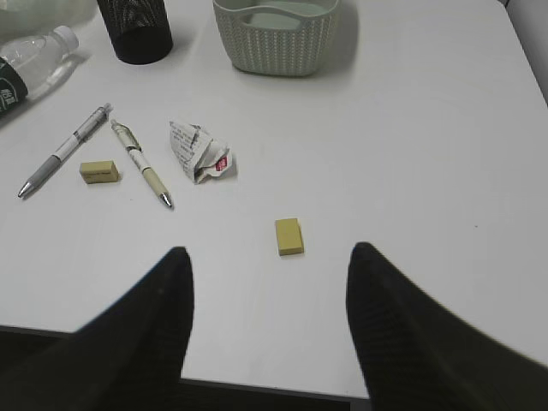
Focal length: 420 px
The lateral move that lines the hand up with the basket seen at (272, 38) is 0.9 cm to the right.
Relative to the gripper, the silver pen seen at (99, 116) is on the left.
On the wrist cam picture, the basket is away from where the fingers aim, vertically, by 3.2 cm up.
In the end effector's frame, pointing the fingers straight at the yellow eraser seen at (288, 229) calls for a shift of 1.9 cm to the right and 11.7 cm down.
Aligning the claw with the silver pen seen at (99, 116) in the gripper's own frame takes 18.9 cm to the left and 5.0 cm down.
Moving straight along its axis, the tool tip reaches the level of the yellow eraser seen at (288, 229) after 23.1 cm.
